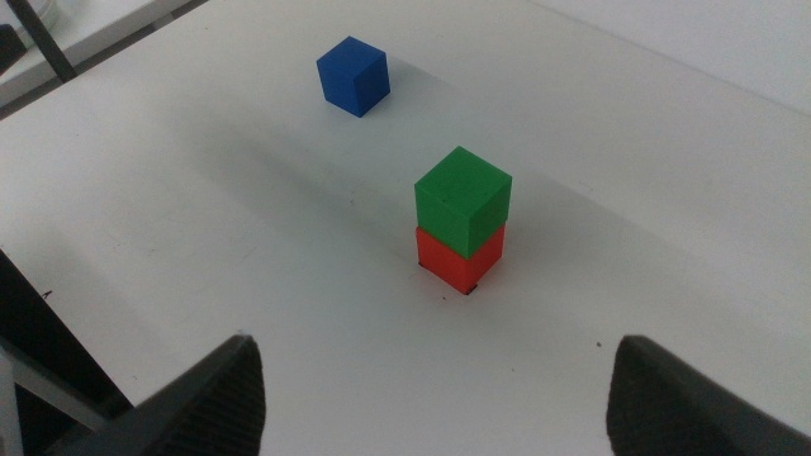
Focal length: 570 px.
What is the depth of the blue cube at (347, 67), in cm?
56.2
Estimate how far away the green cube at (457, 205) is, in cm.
42.0
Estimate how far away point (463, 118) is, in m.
0.585
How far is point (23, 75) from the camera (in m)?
0.690
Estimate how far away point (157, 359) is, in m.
0.459
